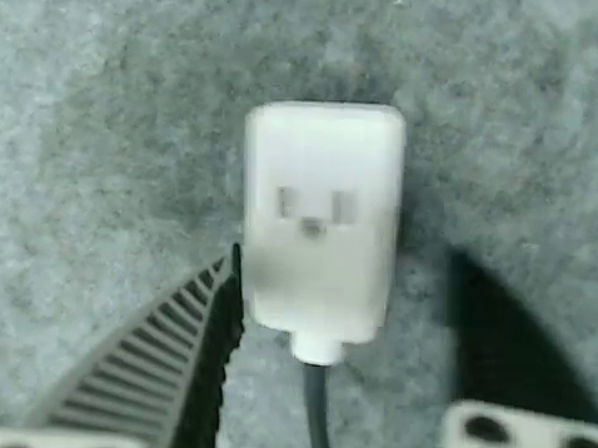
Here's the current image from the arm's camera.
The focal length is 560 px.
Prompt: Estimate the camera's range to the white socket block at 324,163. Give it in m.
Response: ~0.110 m.

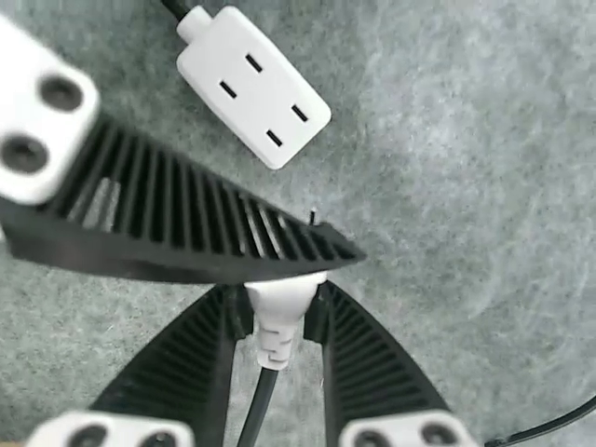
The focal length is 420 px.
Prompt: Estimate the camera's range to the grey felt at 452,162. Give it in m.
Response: ~0.174 m.

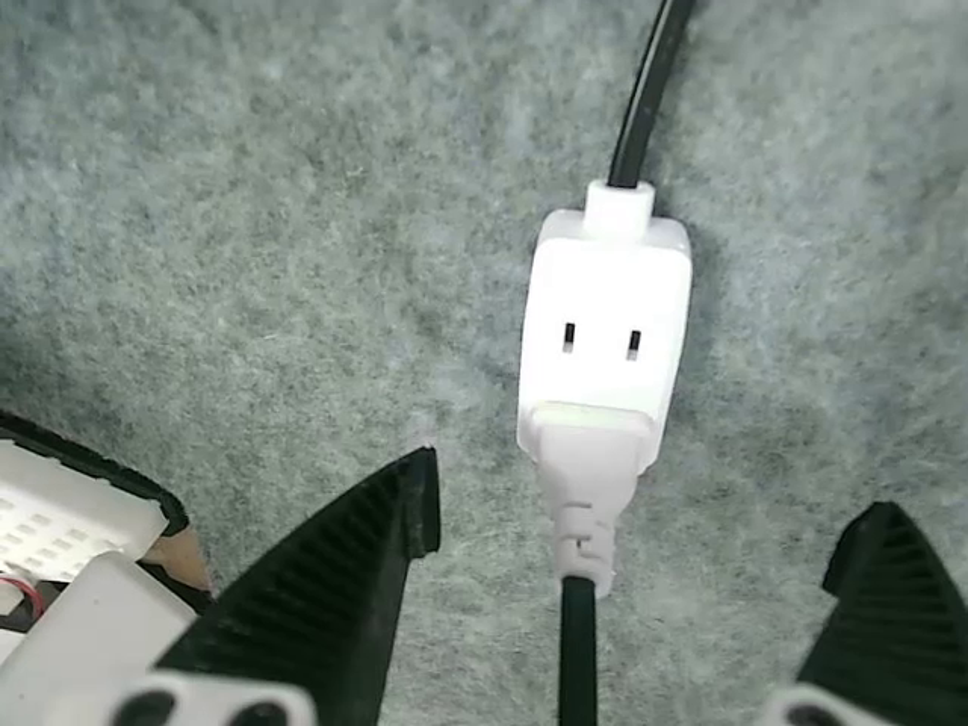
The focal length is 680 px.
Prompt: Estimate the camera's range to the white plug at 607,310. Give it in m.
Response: ~0.123 m.

